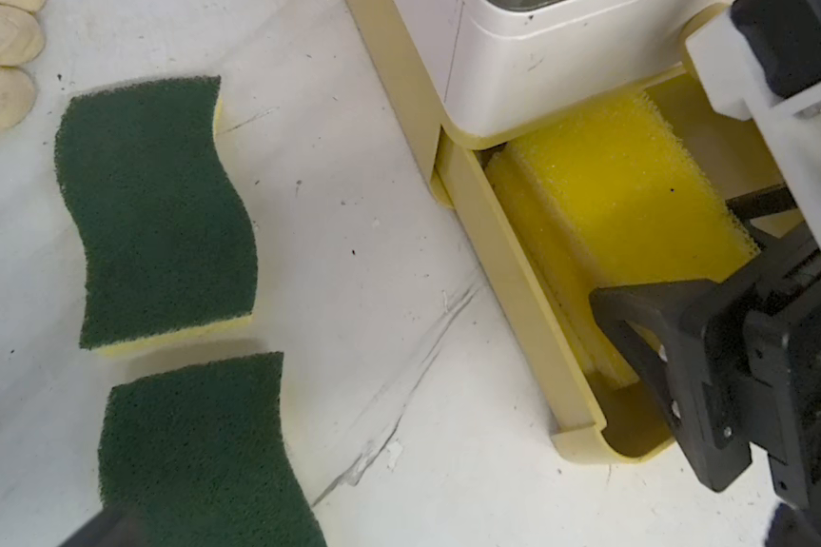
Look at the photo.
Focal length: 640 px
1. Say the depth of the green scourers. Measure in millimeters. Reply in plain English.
Around 278 mm.
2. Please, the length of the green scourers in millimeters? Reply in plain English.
Around 112 mm, longest side.
